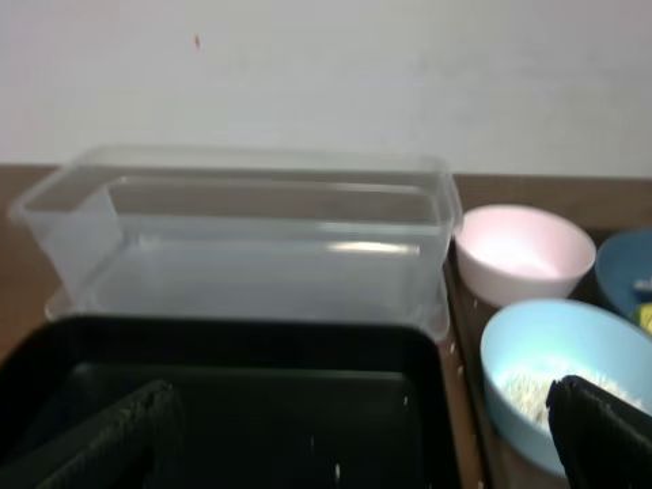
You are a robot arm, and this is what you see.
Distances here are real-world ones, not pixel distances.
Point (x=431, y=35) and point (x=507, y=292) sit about 34.3 centimeters from each other.
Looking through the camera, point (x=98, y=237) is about 32.2 centimeters away.
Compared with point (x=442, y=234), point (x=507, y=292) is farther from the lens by 6.2 centimeters.
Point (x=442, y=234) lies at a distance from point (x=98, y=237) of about 23.8 centimeters.
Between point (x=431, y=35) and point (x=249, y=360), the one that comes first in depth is point (x=249, y=360).
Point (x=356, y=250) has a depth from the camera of 30.3 centimeters.
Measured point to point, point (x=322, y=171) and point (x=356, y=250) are 14.2 centimeters apart.
